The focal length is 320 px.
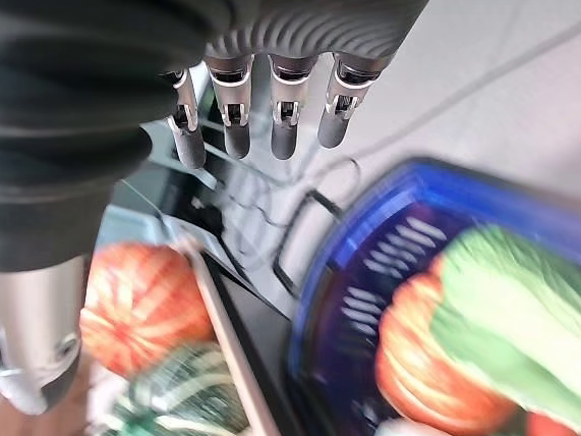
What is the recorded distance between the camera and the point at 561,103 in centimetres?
68.3

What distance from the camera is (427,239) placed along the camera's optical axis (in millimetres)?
443

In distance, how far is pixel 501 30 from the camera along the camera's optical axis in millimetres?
790

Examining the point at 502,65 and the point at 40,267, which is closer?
the point at 40,267

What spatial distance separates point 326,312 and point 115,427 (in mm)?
300

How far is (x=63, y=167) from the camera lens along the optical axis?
4.9cm

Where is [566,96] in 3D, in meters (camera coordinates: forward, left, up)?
(0.677, -0.524, 0.231)

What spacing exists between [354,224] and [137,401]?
0.35 metres

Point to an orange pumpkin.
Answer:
(139, 304)

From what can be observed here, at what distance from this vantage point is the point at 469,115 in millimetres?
830

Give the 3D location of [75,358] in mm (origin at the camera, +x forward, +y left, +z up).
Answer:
(70, 50, -33)

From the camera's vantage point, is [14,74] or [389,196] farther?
[389,196]

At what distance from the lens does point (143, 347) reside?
1.485 feet

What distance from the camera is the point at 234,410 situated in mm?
351

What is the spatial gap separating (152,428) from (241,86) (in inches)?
14.91

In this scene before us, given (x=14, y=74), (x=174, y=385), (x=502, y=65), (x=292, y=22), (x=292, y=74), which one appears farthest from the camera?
(x=502, y=65)

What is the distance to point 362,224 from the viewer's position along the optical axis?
433 millimetres
